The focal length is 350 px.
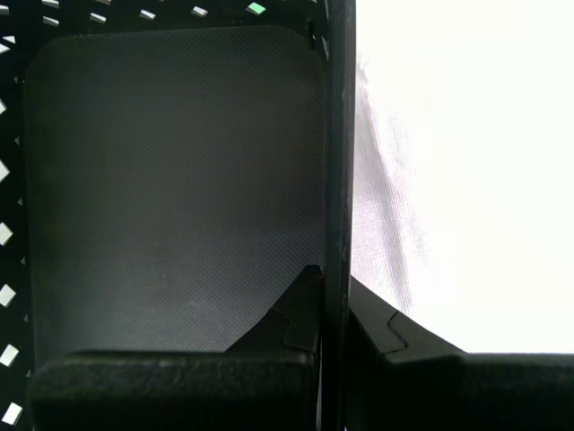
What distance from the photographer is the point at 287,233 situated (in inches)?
6.36

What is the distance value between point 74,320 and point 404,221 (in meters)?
0.18

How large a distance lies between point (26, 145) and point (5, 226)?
43 millimetres

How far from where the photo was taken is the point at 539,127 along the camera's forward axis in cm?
18.5

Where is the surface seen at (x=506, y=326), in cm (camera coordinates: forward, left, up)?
(18.6, -11.5, -5.9)

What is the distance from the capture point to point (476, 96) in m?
0.19

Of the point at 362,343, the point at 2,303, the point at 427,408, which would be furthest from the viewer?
the point at 2,303

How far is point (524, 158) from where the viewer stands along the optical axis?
18.5 centimetres

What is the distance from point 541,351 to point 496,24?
17.8 cm

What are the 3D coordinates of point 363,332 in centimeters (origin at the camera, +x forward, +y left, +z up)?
(6.5, -1.3, -2.2)

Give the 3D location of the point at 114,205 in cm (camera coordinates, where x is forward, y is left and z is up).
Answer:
(17.3, 9.0, 0.6)

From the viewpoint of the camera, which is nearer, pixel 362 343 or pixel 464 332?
pixel 362 343

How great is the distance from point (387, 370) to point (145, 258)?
0.487 feet

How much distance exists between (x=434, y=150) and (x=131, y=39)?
163 mm

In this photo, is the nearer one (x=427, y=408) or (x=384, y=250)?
(x=427, y=408)

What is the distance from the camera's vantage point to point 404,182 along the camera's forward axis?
7.38 inches

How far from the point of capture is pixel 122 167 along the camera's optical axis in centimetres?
17.1

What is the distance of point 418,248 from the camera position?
7.37 inches

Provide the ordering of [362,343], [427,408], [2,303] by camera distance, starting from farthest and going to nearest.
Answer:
[2,303] > [362,343] > [427,408]

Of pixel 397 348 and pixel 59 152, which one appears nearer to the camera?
pixel 397 348

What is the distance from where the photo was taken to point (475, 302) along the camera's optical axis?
186 millimetres

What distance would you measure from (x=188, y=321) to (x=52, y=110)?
0.13 metres

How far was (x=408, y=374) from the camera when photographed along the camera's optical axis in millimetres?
47
